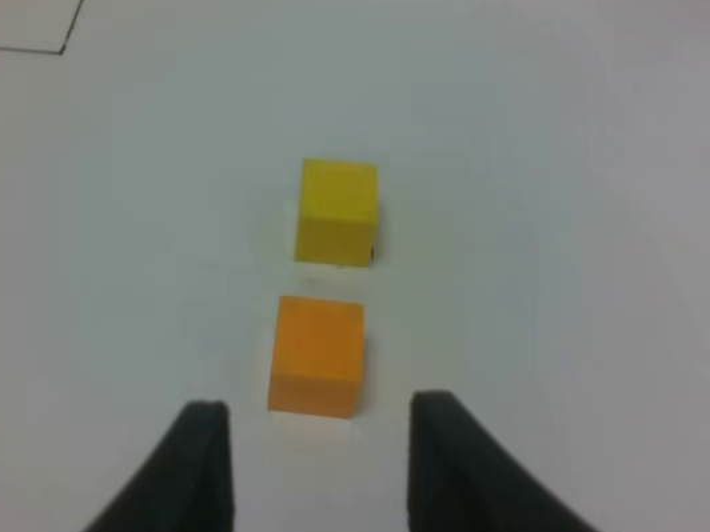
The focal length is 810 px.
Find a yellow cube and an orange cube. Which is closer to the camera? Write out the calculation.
Yellow cube: at (336, 211), depth ≈ 40.2 cm
Orange cube: at (316, 355), depth ≈ 35.2 cm
Compare the depths: 35.2 < 40.2
Answer: orange cube
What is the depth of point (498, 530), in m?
0.086
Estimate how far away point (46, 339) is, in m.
0.390
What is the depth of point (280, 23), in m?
0.556
